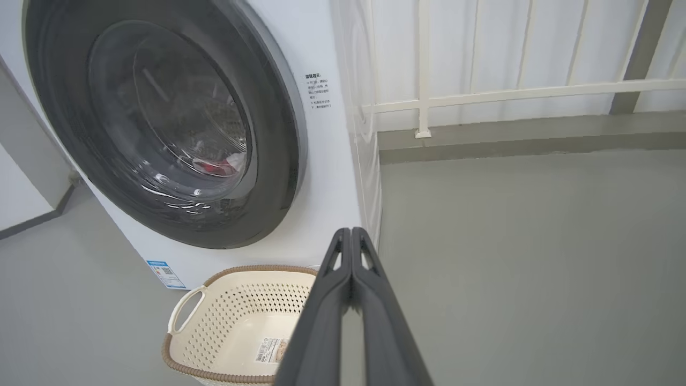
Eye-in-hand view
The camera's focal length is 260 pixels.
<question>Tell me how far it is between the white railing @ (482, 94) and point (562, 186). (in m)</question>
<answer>0.529 m</answer>
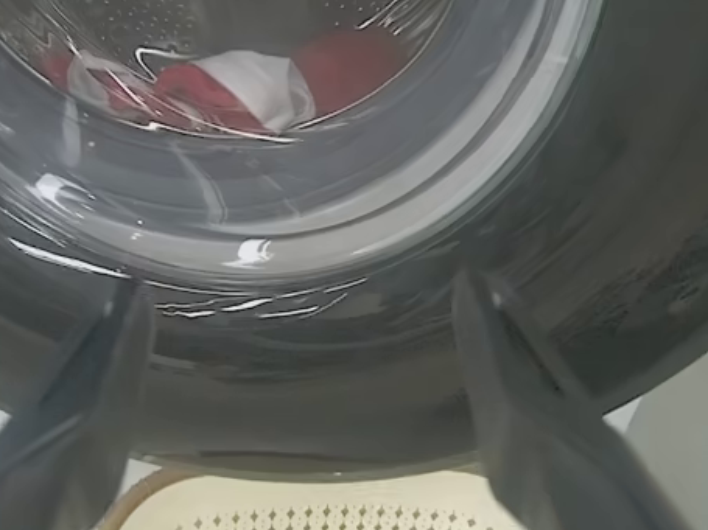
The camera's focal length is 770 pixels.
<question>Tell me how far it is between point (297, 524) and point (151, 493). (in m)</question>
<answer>0.117 m</answer>
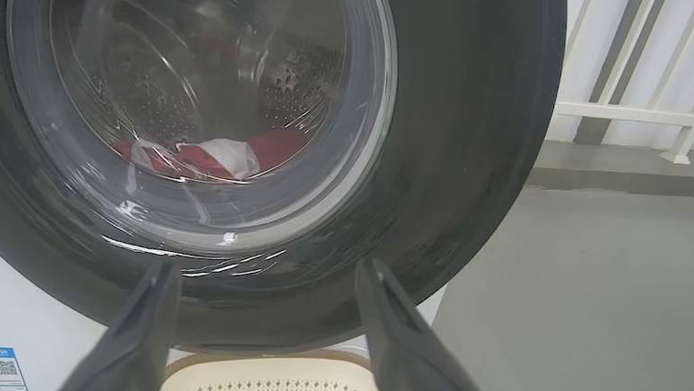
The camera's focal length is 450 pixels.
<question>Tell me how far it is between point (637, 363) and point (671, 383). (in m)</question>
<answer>0.055 m</answer>
